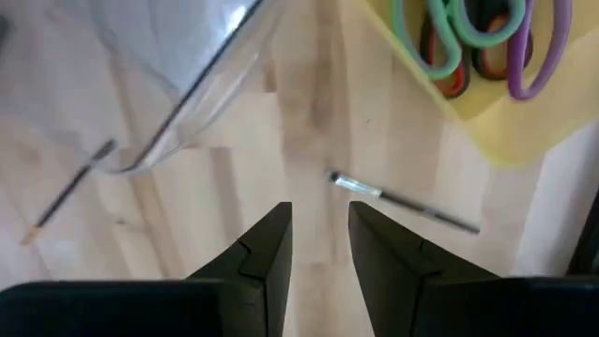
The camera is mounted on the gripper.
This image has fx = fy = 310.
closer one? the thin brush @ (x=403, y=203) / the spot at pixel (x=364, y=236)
the spot at pixel (x=364, y=236)

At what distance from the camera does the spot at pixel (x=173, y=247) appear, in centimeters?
roughly 31.0 cm

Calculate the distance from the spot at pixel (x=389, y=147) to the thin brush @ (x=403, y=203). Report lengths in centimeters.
roughly 5.6 cm

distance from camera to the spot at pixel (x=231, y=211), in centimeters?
roughly 28.9 cm

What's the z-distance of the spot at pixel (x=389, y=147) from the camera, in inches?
roughly 10.1 in

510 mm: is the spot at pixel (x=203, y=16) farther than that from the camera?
no

